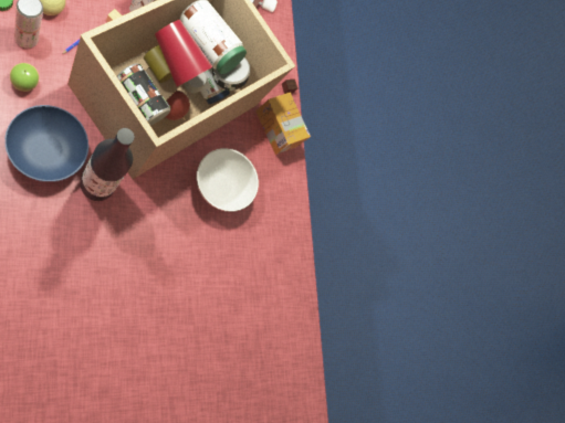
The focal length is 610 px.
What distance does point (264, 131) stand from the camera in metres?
1.510

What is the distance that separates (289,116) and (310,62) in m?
1.182

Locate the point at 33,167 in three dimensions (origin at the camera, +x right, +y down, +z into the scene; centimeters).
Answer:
(-52.3, -9.3, 123.3)

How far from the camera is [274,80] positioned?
1.320 m

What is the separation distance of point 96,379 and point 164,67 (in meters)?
0.660

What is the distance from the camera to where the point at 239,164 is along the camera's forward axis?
4.665ft

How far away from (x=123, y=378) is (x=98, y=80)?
60.7 cm

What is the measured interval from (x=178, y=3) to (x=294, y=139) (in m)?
0.411

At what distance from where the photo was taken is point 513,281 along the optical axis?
9.044ft

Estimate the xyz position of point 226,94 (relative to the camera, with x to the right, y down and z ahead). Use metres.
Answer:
(-0.133, -0.276, 1.416)

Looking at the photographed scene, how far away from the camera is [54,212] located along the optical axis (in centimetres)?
123.7

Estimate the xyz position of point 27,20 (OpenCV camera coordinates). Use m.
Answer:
(-0.520, -0.390, 1.186)

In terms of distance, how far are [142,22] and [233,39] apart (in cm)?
19.8

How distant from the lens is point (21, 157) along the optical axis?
1.223 metres

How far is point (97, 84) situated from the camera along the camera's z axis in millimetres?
1189

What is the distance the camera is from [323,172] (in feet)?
8.075

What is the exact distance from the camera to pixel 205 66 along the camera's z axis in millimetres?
1224
